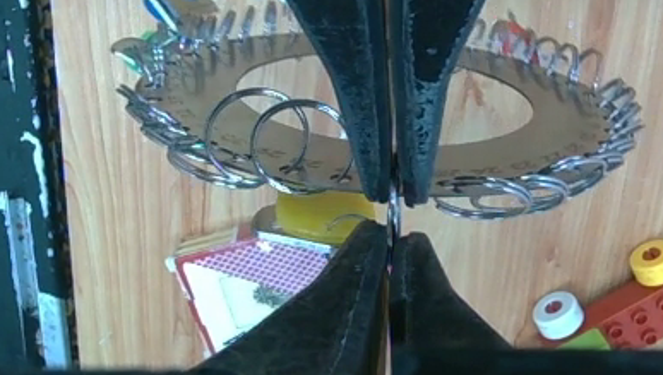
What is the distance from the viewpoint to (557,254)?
1.361 ft

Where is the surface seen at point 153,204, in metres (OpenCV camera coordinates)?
(-0.089, 0.008, 0.392)

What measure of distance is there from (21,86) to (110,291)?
0.12m

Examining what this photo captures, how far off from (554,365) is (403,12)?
75 millimetres

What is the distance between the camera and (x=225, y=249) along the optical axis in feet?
1.25

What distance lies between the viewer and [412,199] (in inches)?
5.49

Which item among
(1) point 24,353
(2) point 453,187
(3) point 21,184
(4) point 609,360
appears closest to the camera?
(4) point 609,360

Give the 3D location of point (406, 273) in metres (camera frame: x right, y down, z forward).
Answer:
(0.012, 0.013, 0.115)

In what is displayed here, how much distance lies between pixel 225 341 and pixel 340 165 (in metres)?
0.26

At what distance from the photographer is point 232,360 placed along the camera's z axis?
0.09m

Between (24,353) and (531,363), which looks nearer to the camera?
(531,363)

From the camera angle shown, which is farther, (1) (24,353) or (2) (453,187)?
(1) (24,353)

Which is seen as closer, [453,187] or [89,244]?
[453,187]

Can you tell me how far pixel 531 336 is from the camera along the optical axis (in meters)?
0.44

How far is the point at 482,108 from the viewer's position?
37.3 cm

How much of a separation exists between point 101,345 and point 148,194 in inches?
3.72

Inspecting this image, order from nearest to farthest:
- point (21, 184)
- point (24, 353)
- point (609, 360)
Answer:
point (609, 360) < point (21, 184) < point (24, 353)

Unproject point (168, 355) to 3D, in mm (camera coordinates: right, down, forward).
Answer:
(-88, 93, 428)

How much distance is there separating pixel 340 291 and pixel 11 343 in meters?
0.36

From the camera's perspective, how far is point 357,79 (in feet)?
0.36

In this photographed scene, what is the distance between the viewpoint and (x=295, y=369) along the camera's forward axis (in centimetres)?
8.0

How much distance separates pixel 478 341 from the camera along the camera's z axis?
0.281 ft

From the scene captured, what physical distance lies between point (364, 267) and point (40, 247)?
1.042ft
